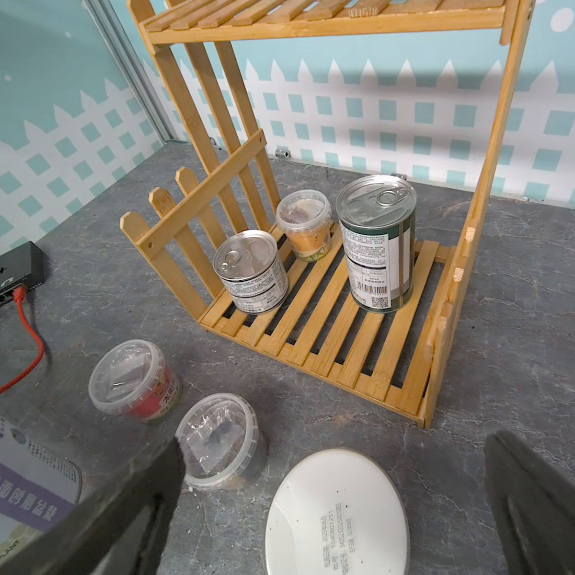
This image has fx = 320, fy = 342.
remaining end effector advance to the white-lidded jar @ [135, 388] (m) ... 0.174
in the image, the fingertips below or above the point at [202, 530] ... above
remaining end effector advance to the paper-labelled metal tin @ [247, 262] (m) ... 0.280
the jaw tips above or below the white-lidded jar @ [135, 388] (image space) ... below
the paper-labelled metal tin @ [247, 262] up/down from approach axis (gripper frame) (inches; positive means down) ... 2.5
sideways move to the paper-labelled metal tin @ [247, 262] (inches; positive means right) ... -4.0
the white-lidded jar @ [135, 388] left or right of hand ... left
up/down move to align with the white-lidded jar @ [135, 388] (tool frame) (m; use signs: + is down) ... 0.144
